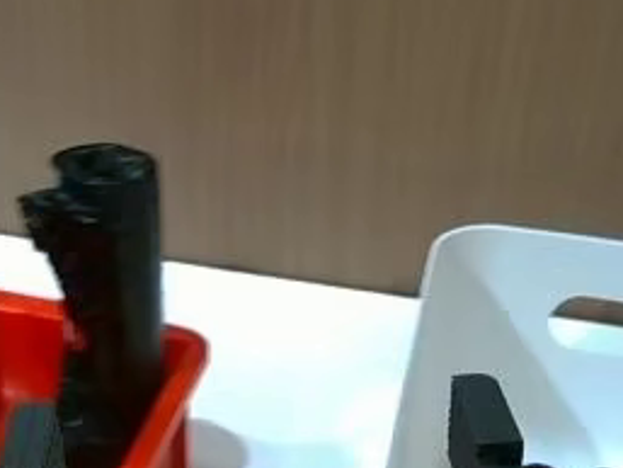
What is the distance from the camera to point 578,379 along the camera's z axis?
0.48 m

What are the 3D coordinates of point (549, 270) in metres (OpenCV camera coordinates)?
(0.108, 0.016, 0.454)

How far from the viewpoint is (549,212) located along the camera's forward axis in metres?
0.57

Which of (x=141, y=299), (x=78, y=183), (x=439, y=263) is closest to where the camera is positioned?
(x=78, y=183)

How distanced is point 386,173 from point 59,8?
22.2 centimetres

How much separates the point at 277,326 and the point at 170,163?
122mm

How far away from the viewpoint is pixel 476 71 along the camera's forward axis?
53.6cm

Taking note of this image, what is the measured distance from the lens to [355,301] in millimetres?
607

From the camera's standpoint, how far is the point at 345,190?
58.8cm

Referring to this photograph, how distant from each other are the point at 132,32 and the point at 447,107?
191mm

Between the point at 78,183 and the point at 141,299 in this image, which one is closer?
the point at 78,183

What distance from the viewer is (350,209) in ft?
1.95

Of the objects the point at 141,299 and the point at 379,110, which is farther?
the point at 379,110

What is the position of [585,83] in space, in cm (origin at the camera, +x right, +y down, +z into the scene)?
(14.9, -8.3, 52.8)

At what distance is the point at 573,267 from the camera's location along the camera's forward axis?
451mm

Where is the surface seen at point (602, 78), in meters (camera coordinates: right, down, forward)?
(0.157, -0.085, 0.526)

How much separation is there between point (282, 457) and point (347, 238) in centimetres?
16.5

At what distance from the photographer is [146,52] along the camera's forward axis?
1.850 feet

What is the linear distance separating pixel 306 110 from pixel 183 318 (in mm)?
146

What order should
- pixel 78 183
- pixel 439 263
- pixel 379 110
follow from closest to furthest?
pixel 78 183 < pixel 439 263 < pixel 379 110

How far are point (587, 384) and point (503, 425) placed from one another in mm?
340

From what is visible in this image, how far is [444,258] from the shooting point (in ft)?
1.46
